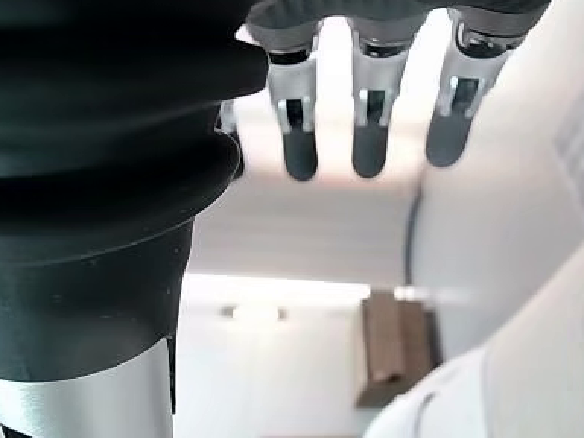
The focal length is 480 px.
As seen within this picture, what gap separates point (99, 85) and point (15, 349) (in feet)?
0.12

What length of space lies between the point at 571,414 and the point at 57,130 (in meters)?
0.58

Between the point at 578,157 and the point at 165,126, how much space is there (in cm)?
140.1

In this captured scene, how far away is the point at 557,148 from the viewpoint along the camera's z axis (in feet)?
4.42

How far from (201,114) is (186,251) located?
2.1 centimetres

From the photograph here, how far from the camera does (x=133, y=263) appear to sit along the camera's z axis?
65 mm

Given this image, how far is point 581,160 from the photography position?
1226 millimetres

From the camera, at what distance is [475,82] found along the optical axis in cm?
15.0

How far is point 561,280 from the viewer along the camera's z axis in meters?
0.59

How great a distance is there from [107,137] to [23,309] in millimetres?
25

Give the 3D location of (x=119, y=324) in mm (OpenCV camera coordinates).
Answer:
(-25, 15, 69)

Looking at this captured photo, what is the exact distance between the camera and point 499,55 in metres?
0.13

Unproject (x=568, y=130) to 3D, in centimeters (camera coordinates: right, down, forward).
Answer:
(73.3, -23.0, 131.4)

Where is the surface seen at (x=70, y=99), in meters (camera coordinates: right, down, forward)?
(-0.023, -0.012, 0.054)

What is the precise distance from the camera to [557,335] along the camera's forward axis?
0.55 meters

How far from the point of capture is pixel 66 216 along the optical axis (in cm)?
5.6

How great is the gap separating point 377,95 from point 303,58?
3.1 centimetres

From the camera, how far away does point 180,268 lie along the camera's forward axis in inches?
2.97
